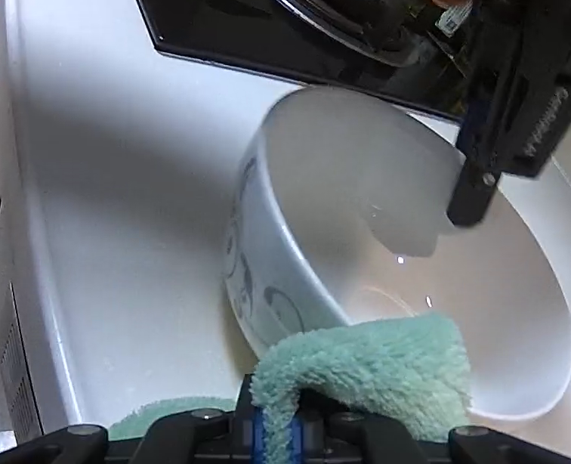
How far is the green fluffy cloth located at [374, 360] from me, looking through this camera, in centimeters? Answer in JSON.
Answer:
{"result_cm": 11.0}
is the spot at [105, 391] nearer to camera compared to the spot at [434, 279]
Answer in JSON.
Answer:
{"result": true}
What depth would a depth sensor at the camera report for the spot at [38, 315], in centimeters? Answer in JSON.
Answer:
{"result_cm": 19.0}
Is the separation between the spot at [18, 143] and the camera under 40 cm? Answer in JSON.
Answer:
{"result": true}
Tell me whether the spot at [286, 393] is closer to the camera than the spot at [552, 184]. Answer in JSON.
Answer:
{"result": true}
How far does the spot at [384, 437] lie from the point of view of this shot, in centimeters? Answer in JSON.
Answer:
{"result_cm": 9.0}
